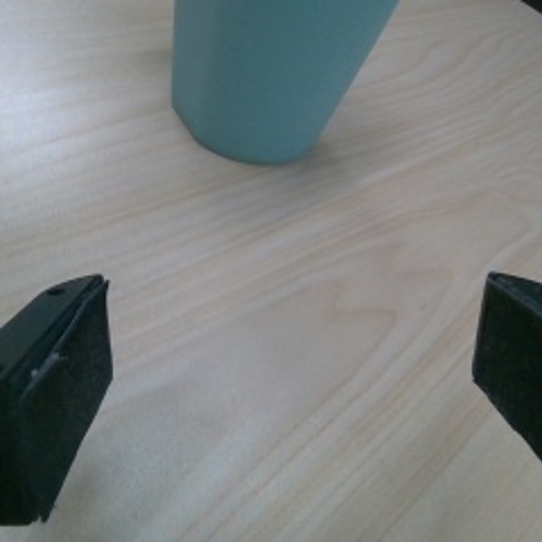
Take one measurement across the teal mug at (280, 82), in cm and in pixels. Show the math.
Actual size ≈ 7.5 cm
Endpoints: (172, 82), (351, 82)
Size in pixels = 351 − 172 = 179 px
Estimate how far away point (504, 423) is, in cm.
16.8
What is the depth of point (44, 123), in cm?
19.6
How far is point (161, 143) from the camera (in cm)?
20.8
